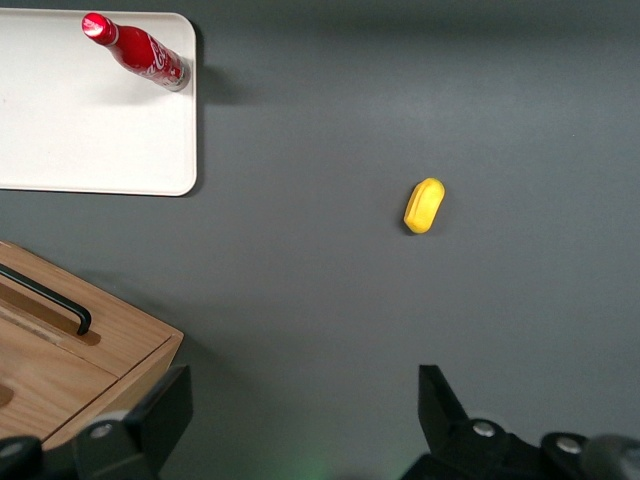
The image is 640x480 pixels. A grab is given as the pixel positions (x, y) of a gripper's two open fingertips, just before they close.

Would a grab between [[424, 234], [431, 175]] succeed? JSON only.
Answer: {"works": true}

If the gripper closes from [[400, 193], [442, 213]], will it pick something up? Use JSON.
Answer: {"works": true}

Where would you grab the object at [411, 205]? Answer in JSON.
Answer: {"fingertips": [[403, 197], [438, 212]]}

